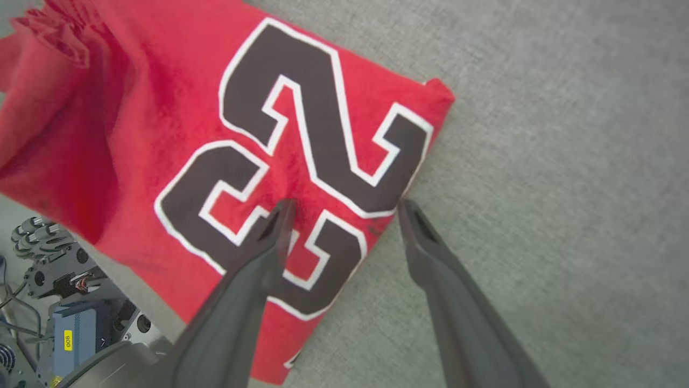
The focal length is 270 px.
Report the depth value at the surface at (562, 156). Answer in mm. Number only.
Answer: 110
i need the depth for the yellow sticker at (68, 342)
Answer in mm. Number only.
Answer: 382
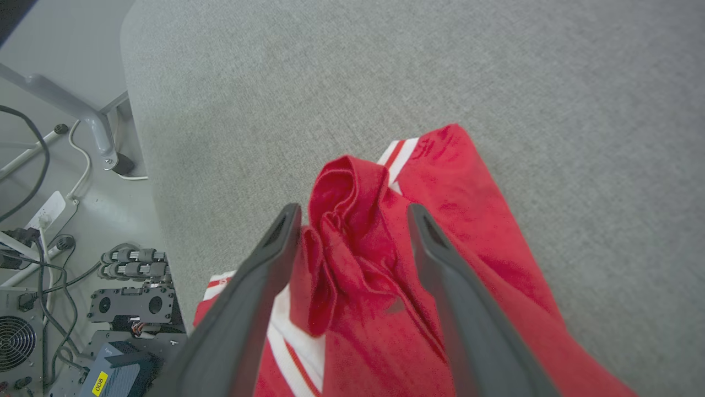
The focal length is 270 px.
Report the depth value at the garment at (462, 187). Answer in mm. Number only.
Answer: 124
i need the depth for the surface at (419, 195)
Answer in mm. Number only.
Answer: 131
